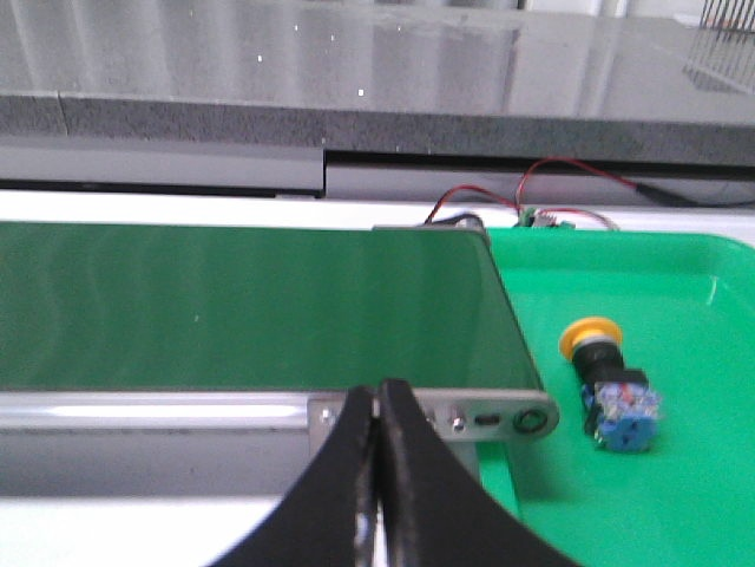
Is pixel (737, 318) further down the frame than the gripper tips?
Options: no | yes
no
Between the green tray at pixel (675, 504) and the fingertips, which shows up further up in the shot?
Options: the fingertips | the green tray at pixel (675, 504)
the fingertips
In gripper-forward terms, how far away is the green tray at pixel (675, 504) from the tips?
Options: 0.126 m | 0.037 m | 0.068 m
0.126 m
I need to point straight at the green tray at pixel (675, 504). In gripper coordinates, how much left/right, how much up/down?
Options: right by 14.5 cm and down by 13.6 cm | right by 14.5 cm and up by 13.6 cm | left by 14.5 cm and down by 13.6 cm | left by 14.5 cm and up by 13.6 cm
right by 14.5 cm and down by 13.6 cm
